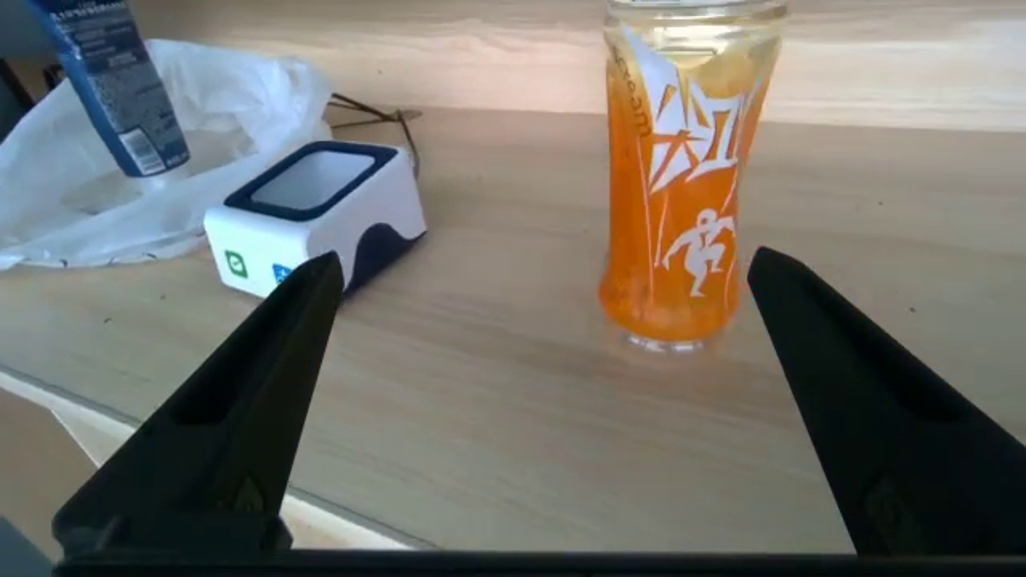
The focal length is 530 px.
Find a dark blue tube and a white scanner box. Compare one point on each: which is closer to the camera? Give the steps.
Dark blue tube: at (116, 80), depth: about 45.2 cm
White scanner box: at (315, 218), depth: about 30.0 cm
Comparison: 30.0 < 45.2
Closer: white scanner box
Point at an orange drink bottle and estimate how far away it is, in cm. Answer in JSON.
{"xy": [691, 175], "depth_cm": 20.3}
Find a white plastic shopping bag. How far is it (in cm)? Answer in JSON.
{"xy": [98, 175], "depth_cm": 53.0}
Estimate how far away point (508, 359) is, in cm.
27.8
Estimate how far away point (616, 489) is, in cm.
21.2
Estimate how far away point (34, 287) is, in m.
0.393
